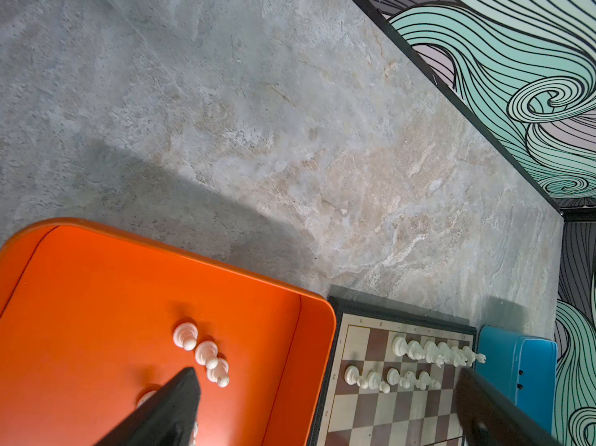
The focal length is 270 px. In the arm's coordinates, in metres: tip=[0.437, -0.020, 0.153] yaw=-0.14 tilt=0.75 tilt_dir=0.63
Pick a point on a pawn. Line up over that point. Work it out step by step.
Pawn: at (206, 353)
Where the gripper would land: (223, 302)
Offset right in the picture: about -0.014 m
Offset up in the picture: about -0.030 m
Picture right, in the arm's axes = (cos(yaw), sin(yaw)) = (cos(-0.14), sin(-0.14)) = (0.990, -0.140)
Picture up, in the arm's axes = (-sin(yaw), cos(yaw)) = (0.140, 0.990)
Move = offset right * picture right + offset up * picture up = -0.014 * (0.990, -0.140) + (-0.030) * (0.140, 0.990) = (-0.018, -0.028) m
Target = tip + move = (0.437, -0.020) + (-0.018, -0.028) = (0.419, -0.048) m
Distance to move = sqrt((-0.018)^2 + (-0.028)^2) = 0.033 m
Lined up to begin with (within 0.02 m)? 0.033 >= 0.02, so no
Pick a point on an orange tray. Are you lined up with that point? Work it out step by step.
Orange tray: at (63, 347)
Where the gripper would land: (223, 302)
Offset right in the picture: about -0.091 m
Offset up in the picture: about -0.013 m
Picture right, in the arm's axes = (cos(yaw), sin(yaw)) = (cos(-0.14), sin(-0.14)) = (0.990, -0.140)
Picture up, in the arm's axes = (-sin(yaw), cos(yaw)) = (0.140, 0.990)
Move = offset right * picture right + offset up * picture up = -0.091 * (0.990, -0.140) + (-0.013) * (0.140, 0.990) = (-0.092, 0.000) m
Target = tip + move = (0.437, -0.020) + (-0.092, 0.000) = (0.345, -0.020) m
Distance to move = sqrt((-0.092)^2 + 0.000^2) = 0.092 m
Lined up (within 0.02 m)? 0.092 >= 0.02, so no
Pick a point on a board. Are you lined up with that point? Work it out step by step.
Board: at (370, 423)
Where the gripper would land: (223, 302)
Offset right in the picture: about 0.149 m
Offset up in the picture: about -0.138 m
Picture right, in the arm's axes = (cos(yaw), sin(yaw)) = (cos(-0.14), sin(-0.14)) = (0.990, -0.140)
Picture up, in the arm's axes = (-sin(yaw), cos(yaw)) = (0.140, 0.990)
Move = offset right * picture right + offset up * picture up = 0.149 * (0.990, -0.140) + (-0.138) * (0.140, 0.990) = (0.128, -0.157) m
Target = tip + move = (0.437, -0.020) + (0.128, -0.157) = (0.565, -0.177) m
Distance to move = sqrt(0.128^2 + (-0.157)^2) = 0.203 m
Lined up (within 0.02 m)? 0.203 >= 0.02, so no
